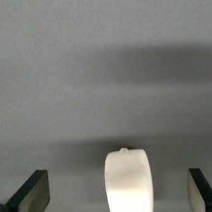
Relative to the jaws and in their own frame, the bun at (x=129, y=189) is 0.3 inches to the right, 0.4 inches down and 0.5 inches forward.
